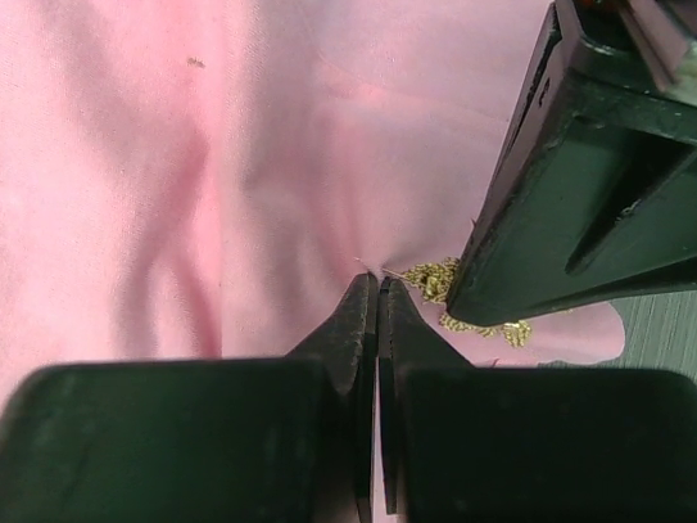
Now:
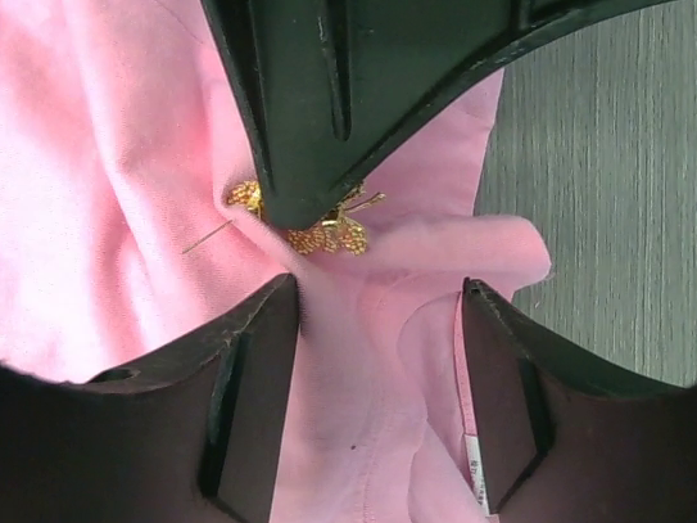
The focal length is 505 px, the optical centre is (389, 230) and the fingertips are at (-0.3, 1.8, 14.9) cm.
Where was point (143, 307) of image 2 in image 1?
[165, 332]
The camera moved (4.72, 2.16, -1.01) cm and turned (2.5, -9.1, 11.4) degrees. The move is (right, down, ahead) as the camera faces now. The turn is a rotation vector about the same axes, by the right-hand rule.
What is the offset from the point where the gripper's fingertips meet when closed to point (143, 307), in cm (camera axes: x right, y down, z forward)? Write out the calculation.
Same point in image 1: (165, 332)
Lens distortion: small
Corrected for the turn = (165, 332) rotated by (-2.5, 9.1, -11.4) degrees = (278, 382)
Disparity in x = 278 - 143 = 135 px
Pixels from centre = 278 - 389 = -111 px
Depth = (focal length * move right - pixels from centre * move ahead) / disparity = (505 * 4.72 - (-111) * (-1.01)) / 135 = (2383.6 - 112.11) / 135 = 2271.49 / 135 = 16.8 cm
Right of the camera = (x - centre x) * depth / focal length = (143 - 389) * 16.8 / 505 = -8.2 cm
Down from the camera = (y - centre y) * depth / focal length = (307 - 230) * 16.8 / 505 = 2.6 cm
From the fingertips = (right, down, depth) - fingertips = (-8.2, 2.6, 16.8) - (-0.3, 1.8, 14.9) = (-7.9, 0.8, 1.9) cm
Between the fingers? no
